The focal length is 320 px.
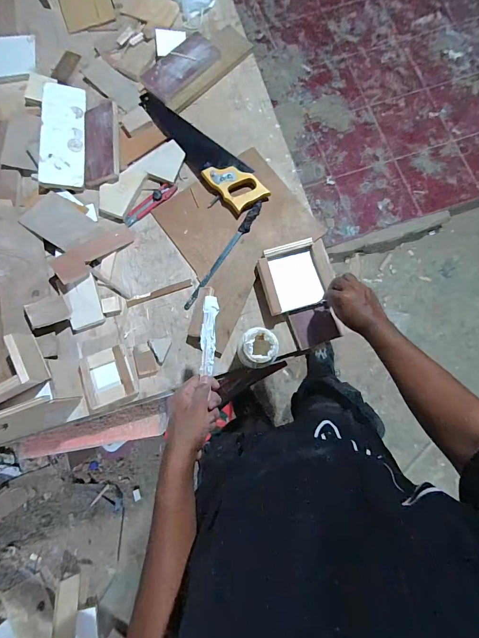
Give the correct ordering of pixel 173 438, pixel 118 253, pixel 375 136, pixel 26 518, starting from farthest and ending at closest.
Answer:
pixel 375 136 > pixel 26 518 > pixel 118 253 > pixel 173 438

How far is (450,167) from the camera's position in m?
1.412

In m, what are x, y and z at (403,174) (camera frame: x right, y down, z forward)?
(0.725, -0.638, 1.397)

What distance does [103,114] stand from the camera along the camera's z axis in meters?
0.765

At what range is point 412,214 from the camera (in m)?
1.398

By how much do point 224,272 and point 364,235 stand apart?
0.945 metres

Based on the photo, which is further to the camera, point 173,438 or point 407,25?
point 407,25

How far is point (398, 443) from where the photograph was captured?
1353 mm

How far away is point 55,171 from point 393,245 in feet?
4.341

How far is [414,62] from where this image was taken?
4.872ft

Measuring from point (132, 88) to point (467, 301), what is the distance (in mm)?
1538

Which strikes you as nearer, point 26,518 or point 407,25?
point 26,518

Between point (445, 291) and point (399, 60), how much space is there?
3.687 ft

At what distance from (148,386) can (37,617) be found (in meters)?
1.165

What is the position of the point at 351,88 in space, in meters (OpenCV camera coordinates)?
(0.522, -1.073, 1.455)

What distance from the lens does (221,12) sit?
2.841 ft

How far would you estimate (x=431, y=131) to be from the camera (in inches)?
56.28

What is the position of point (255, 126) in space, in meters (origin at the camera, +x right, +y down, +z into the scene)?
(0.042, -0.499, 0.812)

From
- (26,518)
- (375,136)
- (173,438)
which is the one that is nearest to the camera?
(173,438)

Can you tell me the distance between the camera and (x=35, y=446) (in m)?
0.746

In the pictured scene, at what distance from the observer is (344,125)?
4.686ft

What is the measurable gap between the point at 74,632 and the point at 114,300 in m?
1.260
